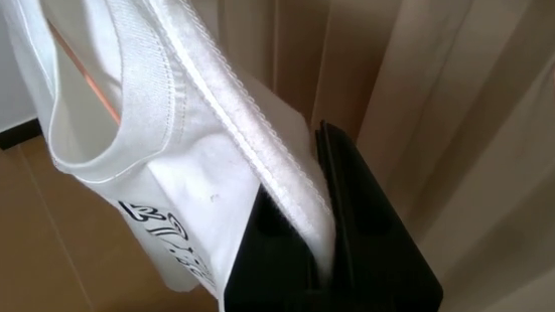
- Is the spot at (403, 107) less than 47 inches out from the lens?
= yes
- Say how far the spot at (547, 167) is from the spot at (416, 87). I need it in inches. No need to be exact. Number only.
= 10
- In this photo, does the spot at (547, 167) lie less than 15 inches from the point the shot was taken from?
= no
- From this vantage point, how far off is the spot at (438, 192)? I need it in inches. No need to be exact. Number only.
= 29
- Give me the range from the camera to the spot at (466, 114). I need it in inches. No need to be exact. Number only.
= 23
- How far is the spot at (527, 187) from me, looking through this camera? I need it in inches. No need to be exact. Number only.
= 22
